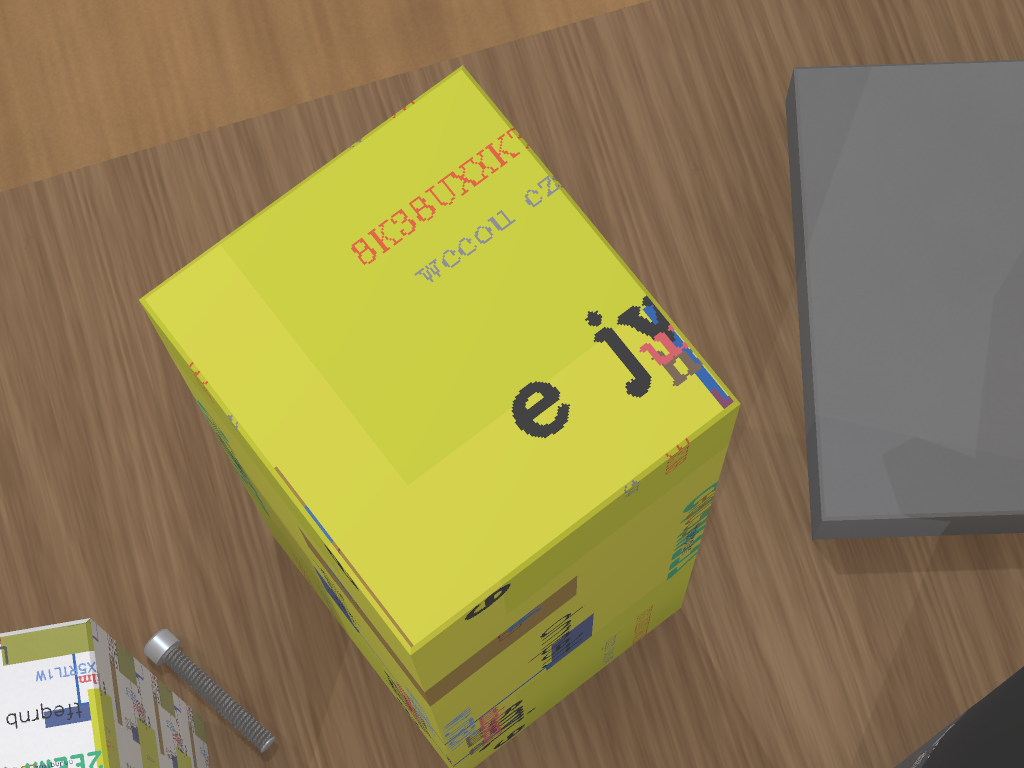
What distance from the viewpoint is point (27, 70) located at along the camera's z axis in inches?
24.82

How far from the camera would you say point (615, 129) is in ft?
2.046

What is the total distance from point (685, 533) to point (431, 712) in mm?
62

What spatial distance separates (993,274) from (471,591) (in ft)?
0.770

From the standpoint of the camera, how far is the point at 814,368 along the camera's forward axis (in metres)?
0.582

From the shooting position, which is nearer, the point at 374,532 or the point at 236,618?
the point at 374,532

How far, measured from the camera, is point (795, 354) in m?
0.608

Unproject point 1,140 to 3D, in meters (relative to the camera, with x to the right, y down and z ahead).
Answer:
(-0.127, -0.061, 0.626)

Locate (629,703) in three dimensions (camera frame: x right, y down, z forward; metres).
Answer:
(0.028, 0.075, 0.588)

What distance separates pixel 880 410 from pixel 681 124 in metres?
0.094

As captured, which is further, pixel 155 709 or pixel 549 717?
pixel 549 717

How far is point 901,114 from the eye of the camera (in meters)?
0.597

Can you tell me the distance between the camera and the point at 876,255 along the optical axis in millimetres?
589

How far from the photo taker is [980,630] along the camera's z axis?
0.591 meters

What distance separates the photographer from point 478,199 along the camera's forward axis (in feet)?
1.344

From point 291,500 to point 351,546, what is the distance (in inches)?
0.51

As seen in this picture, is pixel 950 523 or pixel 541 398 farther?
pixel 950 523

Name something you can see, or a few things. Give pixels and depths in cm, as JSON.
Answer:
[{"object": "bolt", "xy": [206, 687], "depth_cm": 58.4}]
